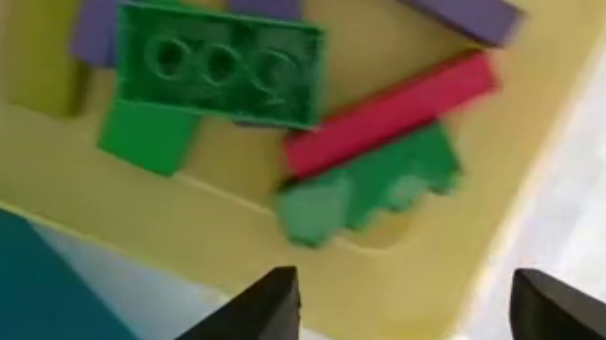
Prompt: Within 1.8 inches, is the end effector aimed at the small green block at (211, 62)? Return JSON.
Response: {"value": false}

